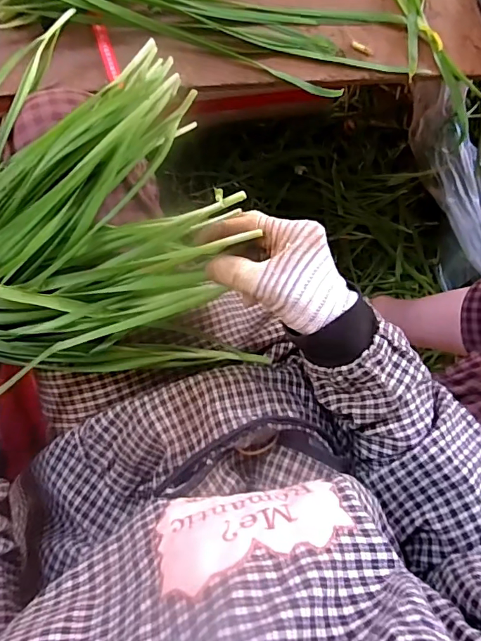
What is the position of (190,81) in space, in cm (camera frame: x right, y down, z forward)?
(-4.6, -22.2, 40.1)

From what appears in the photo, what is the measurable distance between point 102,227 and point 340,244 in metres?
0.402

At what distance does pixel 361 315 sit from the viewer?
33.7cm

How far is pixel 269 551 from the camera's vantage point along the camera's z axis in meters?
0.254

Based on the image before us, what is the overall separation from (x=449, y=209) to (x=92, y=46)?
18.46 inches

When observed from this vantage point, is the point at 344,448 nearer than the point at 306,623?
No

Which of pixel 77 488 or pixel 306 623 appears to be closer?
pixel 306 623

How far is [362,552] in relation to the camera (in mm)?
260

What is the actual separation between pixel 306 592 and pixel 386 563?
56 millimetres

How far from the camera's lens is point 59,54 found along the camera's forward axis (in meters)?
0.396

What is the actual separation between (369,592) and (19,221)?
0.318 m

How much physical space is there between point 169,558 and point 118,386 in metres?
0.155

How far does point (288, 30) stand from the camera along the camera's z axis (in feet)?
1.331

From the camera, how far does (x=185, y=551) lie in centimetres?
26.2

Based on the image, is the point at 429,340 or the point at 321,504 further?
the point at 429,340

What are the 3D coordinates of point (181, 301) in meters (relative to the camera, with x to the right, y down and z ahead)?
(-0.045, -0.017, 0.353)

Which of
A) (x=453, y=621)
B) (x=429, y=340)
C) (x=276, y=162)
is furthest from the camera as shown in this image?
(x=276, y=162)

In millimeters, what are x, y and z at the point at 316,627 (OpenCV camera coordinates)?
(34, 135, 226)

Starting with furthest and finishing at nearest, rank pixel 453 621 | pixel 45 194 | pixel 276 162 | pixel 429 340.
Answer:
pixel 276 162 > pixel 429 340 > pixel 45 194 > pixel 453 621

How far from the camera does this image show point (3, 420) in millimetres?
739

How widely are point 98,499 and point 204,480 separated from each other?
0.107 metres

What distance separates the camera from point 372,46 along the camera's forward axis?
0.416m

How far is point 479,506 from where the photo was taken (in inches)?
12.97
